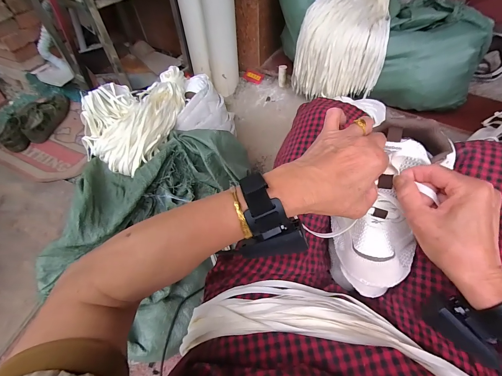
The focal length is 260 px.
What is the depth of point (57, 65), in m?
1.100
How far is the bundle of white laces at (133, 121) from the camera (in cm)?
70.7
